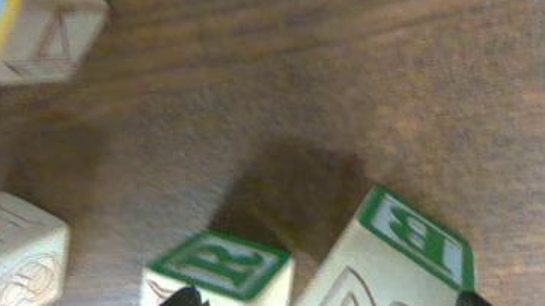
What depth would a depth sensor at the camera report for point (x=408, y=189)? No need to be exact. Reply in plain English.
Answer: Point (x=408, y=189) sits 13 cm from the camera.
Compute the depth of point (x=273, y=64) in camera coordinates. No need to be exact. Reply in plain English.
Answer: The z-distance from the camera to point (x=273, y=64) is 13 cm.
In three-dimensional space, how far apart are point (x=478, y=223) and point (x=273, y=64)? No need to be exact. Reply in plain English.
Answer: distance from point (x=478, y=223) to point (x=273, y=64) is roughly 7 cm
How far does point (x=478, y=223) lie from the point of view of this shot? No need to be exact. Reply in plain English.
Answer: Looking through the camera, point (x=478, y=223) is about 12 cm away.
